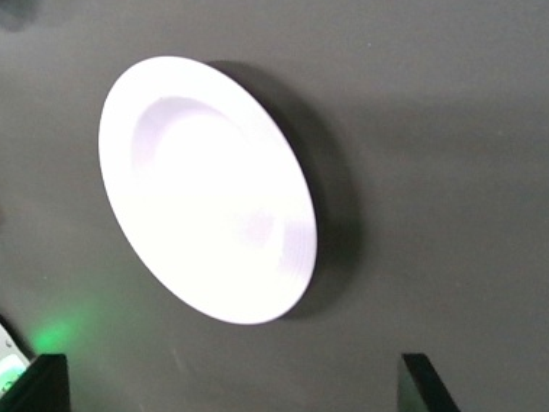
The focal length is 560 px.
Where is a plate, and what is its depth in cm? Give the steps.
Pixel: (207, 193)
Endpoints: (137, 64), (277, 317)
Span in the image = √((277 − 137)² + (317 − 64)²) = 289 px
Real span ≈ 21.4 cm
Distance = focal length × real span / span in the image = 560 × 21.4 / 289 = 41.5 cm
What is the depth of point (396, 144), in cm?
35.0
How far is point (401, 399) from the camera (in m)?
0.145
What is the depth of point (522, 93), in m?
0.296
